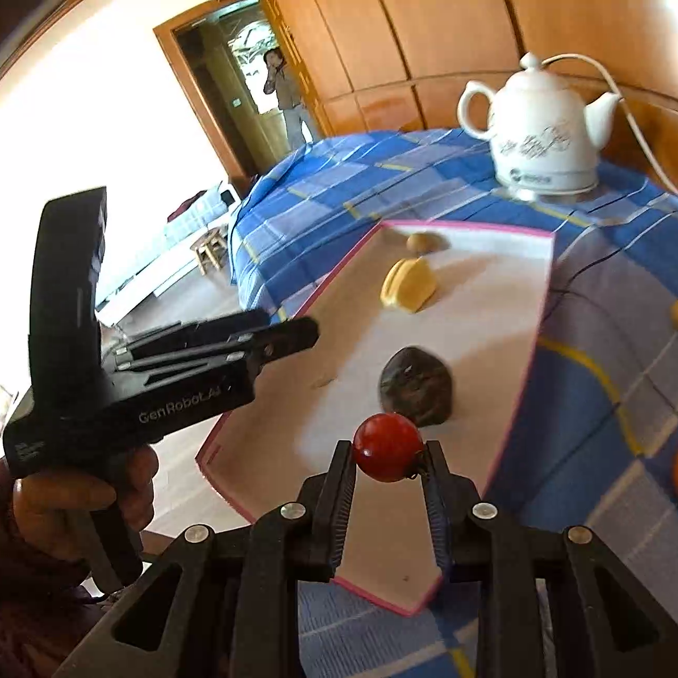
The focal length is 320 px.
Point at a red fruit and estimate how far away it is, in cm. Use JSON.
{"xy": [388, 446], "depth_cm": 10.6}
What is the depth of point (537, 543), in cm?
6.6
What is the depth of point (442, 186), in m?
0.403
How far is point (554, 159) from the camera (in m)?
0.277
